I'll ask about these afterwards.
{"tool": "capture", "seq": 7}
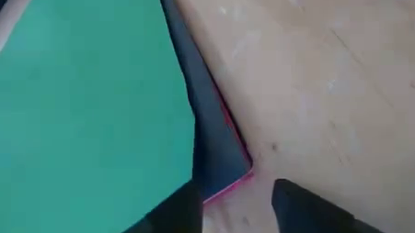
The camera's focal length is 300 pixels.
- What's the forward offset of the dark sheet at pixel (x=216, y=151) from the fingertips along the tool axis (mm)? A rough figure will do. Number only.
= 25
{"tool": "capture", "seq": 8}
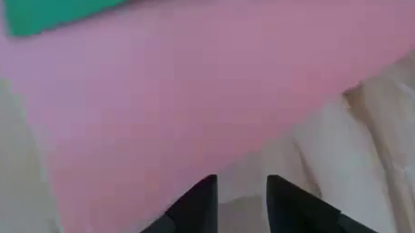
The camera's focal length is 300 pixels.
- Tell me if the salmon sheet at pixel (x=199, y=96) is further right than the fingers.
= no
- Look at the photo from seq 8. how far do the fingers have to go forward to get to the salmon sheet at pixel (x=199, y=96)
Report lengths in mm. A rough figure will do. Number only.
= 31
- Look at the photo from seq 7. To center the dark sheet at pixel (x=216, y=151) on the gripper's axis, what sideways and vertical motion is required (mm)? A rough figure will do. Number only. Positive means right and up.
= -10, 6
